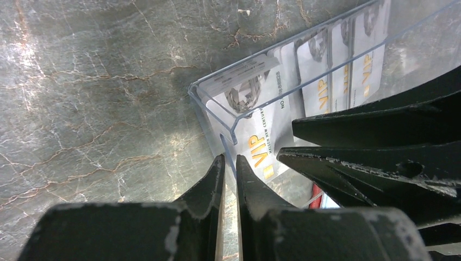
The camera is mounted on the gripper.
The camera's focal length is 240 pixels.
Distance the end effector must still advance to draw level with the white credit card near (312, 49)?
About 8.5cm, forward only.
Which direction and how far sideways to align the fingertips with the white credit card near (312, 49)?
Should be 6.4cm to the right.
